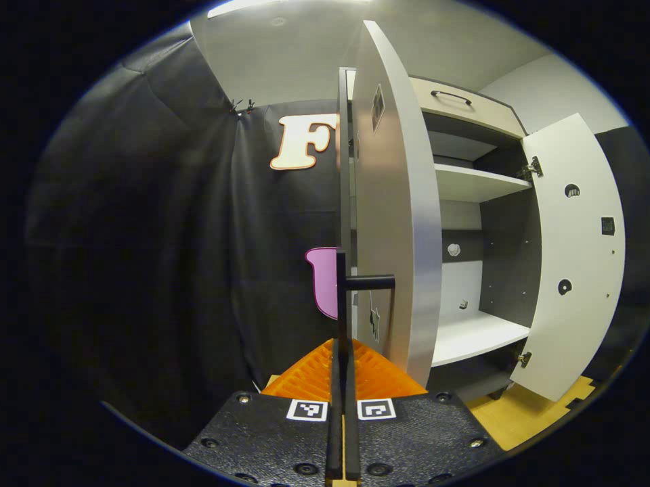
Of the point at [347, 362] and the point at [288, 263], which lies nearer to the camera? The point at [347, 362].
What's the distance to the point at [246, 176] from the camera position, in meters? 0.653 m.
Can you estimate how far the point at [206, 279] is from the point at [246, 176], in meters? 0.402 m.
Which one is more in the foreground, the point at [206, 279] or the point at [480, 282]? The point at [480, 282].
What's the straight distance from the point at [288, 263] over to the point at [480, 282], in meters? 0.545 m.
Can you tell how far the point at [332, 292] is from the camera, in meters? 0.649 m.
How far is the point at [332, 292] to the point at [347, 362], in meters? 0.551 m.
